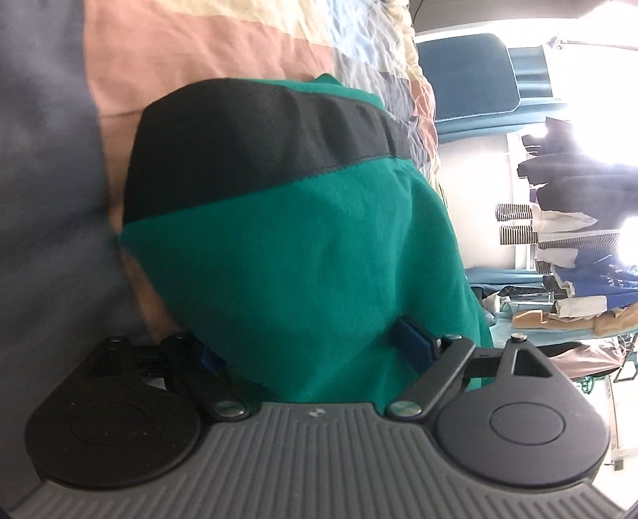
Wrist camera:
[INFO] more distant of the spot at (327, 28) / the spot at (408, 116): the spot at (408, 116)
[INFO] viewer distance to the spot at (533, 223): 140.2 centimetres
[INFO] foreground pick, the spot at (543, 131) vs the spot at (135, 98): the spot at (135, 98)
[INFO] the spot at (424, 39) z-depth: 101.1 centimetres
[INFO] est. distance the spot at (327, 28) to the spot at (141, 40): 25.4 centimetres
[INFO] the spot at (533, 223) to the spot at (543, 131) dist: 61.4 centimetres
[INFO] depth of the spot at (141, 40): 9.9 centimetres
